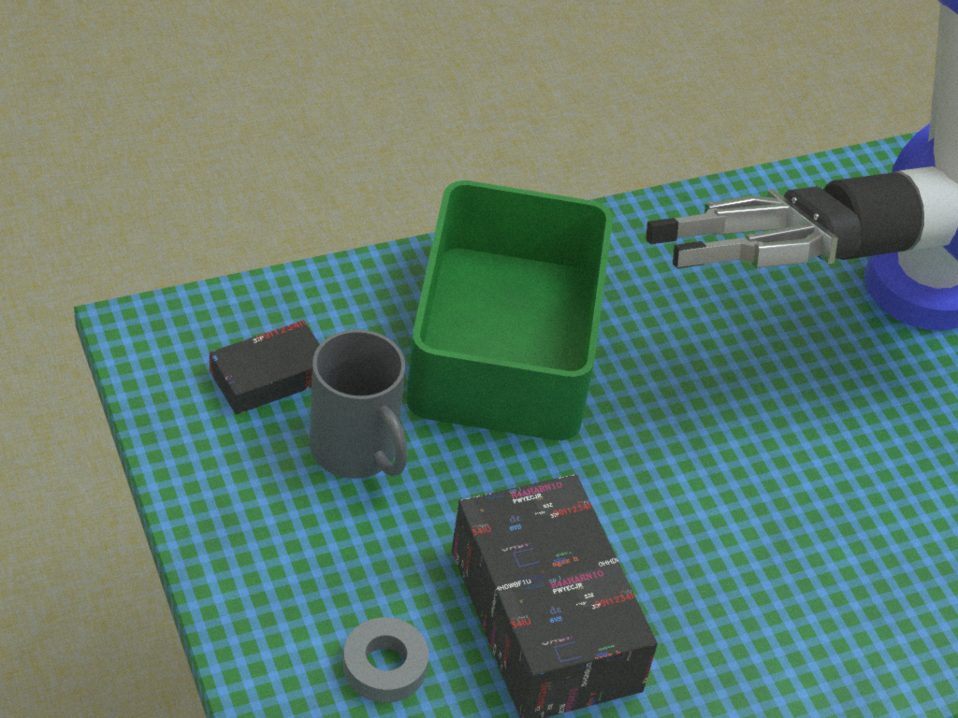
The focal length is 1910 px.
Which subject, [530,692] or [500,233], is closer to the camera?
[530,692]

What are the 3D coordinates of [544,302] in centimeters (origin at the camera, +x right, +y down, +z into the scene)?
(5.9, -5.2, 173.6)

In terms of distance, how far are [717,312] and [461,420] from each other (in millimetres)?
280

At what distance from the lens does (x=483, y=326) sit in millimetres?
1709

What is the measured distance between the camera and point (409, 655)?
1.45 metres

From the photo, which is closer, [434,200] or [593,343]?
[593,343]

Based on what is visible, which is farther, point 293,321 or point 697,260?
point 293,321

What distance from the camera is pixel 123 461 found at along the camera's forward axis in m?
1.59

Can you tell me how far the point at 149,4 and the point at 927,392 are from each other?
66.38 inches

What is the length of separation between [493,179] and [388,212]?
0.17 meters

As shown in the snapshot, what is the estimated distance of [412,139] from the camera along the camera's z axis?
9.330ft

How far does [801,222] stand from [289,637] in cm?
52.1

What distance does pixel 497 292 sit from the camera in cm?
173.9

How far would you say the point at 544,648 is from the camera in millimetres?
1410

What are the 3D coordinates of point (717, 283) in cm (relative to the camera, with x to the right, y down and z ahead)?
(22.2, -7.0, 177.7)

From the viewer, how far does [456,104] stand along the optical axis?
9.535 feet

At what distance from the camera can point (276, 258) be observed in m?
2.65
